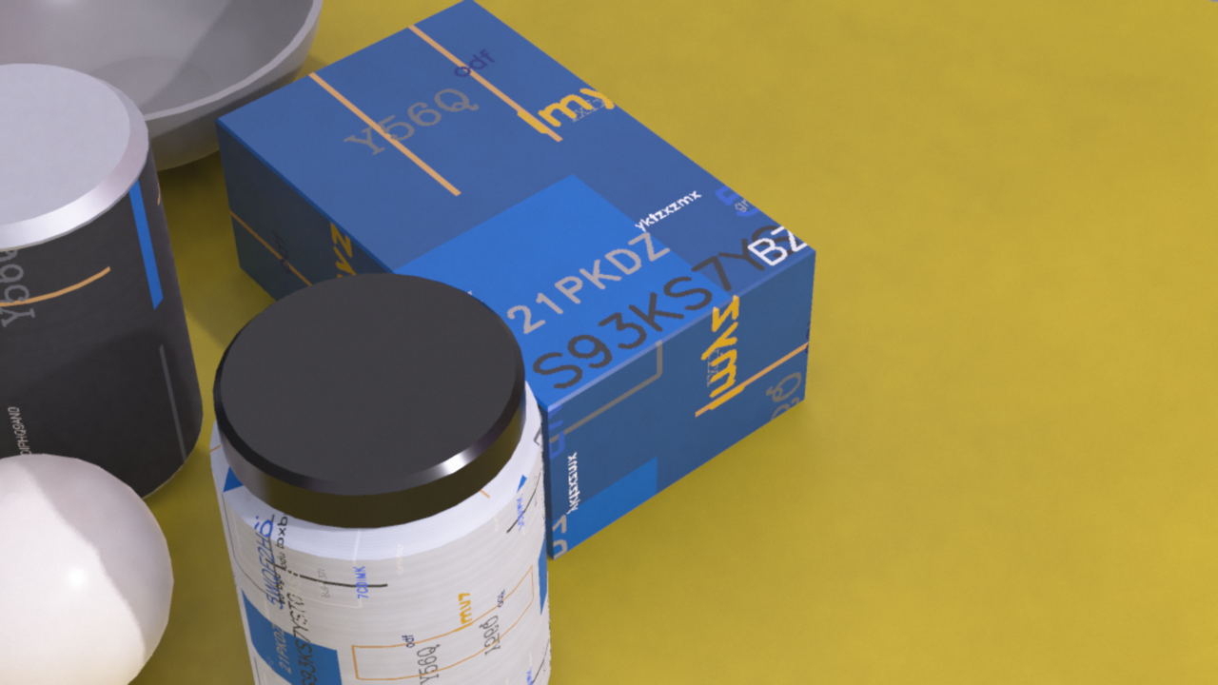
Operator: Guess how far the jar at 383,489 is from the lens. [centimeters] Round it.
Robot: ~47 centimetres
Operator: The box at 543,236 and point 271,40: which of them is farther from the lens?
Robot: point 271,40
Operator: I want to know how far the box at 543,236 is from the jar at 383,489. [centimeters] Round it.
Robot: ~15 centimetres
